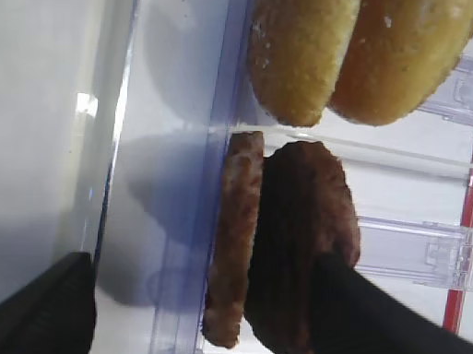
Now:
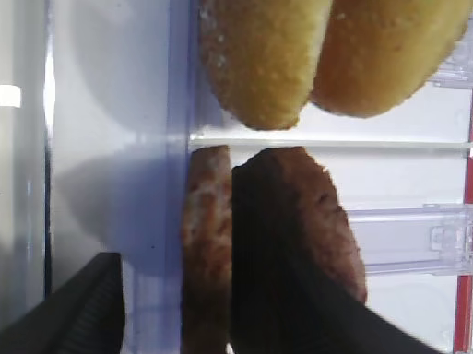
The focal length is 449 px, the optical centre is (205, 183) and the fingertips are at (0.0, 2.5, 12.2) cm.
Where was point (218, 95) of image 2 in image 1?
[258, 92]
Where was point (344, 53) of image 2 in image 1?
[362, 69]
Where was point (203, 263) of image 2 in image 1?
[237, 205]
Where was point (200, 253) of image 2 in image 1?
[236, 198]
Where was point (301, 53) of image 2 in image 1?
[328, 61]
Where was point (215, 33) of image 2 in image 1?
[263, 41]
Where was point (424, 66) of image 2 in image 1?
[425, 87]
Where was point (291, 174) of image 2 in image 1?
[311, 158]
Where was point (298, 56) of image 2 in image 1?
[325, 63]
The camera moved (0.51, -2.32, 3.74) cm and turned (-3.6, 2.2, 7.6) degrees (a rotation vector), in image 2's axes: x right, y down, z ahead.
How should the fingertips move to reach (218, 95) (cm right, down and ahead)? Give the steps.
In image 1: (258, 92)
Lens distortion: small
With the camera's turn undone = (258, 92) rotated by (3.6, -2.2, -7.6) degrees = (227, 57)
Disparity in y = 57 - 95 = -38 px
Pixels from centre = 57 - 183 = -126 px
Depth = (focal length · move down - pixels from centre · move ahead) / disparity = (449 · (-2.32) - (-126) · 3.74) / (-38) = (-1041.68 - (-471.24)) / (-38) = -570.44 / (-38) = 15.0 cm
Right of the camera = (x - centre x) · depth / focal length = (218 - 205) · 15.0 / 449 = 0.4 cm
Down from the camera = (y - centre y) · depth / focal length = (95 - 183) · 15.0 / 449 = -2.9 cm
Offset = (right, down, depth) - fingertips = (0.4, -2.9, 15.0) - (0.0, 2.5, 12.2) = (0.4, -5.4, 2.8) cm
Between the fingers? no
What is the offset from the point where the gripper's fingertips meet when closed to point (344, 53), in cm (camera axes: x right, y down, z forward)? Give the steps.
In image 1: (362, 69)
Lens distortion: small
With the camera's turn undone = (362, 69) rotated by (3.6, -2.2, -7.6) degrees = (327, 21)
Disparity in y = 21 - 53 = -32 px
Pixels from centre = 21 - 183 = -162 px
Depth = (focal length · move down - pixels from centre · move ahead) / disparity = (449 · (-2.32) - (-162) · 3.74) / (-32) = (-1041.68 - (-605.88)) / (-32) = -435.8 / (-32) = 13.6 cm
Right of the camera = (x - centre x) · depth / focal length = (344 - 205) · 13.6 / 449 = 4.2 cm
Down from the camera = (y - centre y) · depth / focal length = (53 - 183) · 13.6 / 449 = -3.9 cm
Offset = (right, down, depth) - fingertips = (4.2, -3.9, 13.6) - (0.0, 2.5, 12.2) = (4.2, -6.4, 1.4) cm
Between the fingers? no
